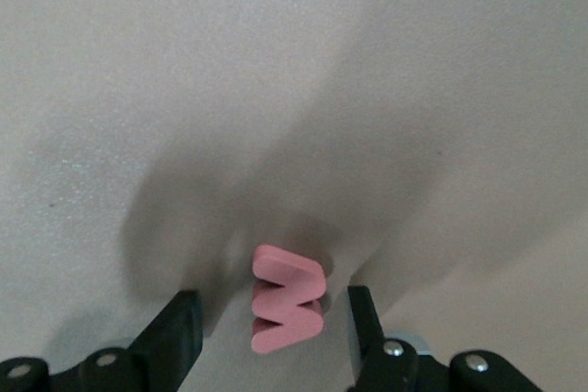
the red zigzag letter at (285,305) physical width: 0.8 in.
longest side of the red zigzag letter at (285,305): 1.2 in.
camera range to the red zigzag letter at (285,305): 5.7 in.
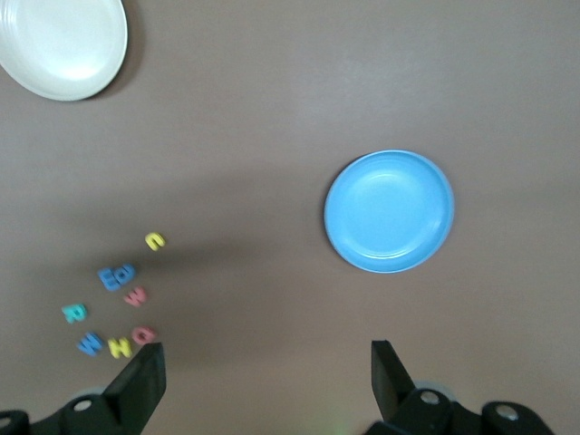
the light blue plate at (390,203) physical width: 7.9 in.
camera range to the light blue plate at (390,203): 22.1 in.
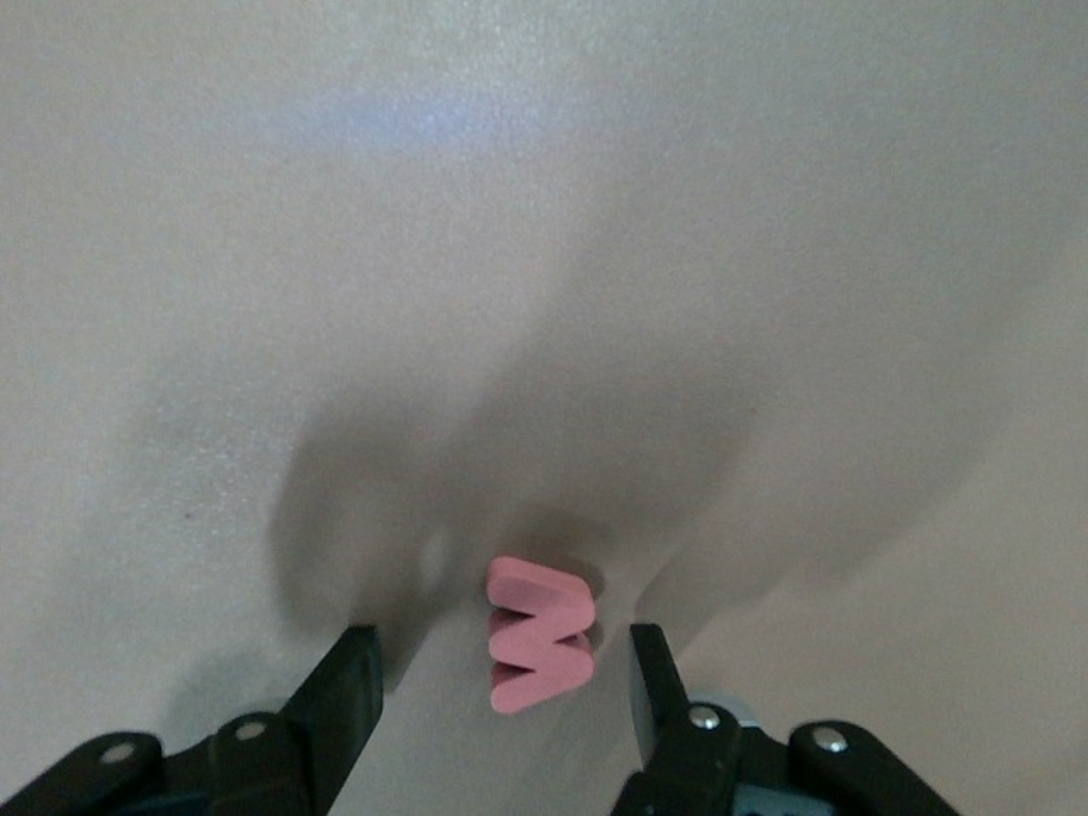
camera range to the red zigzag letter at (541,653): 5.8 in.
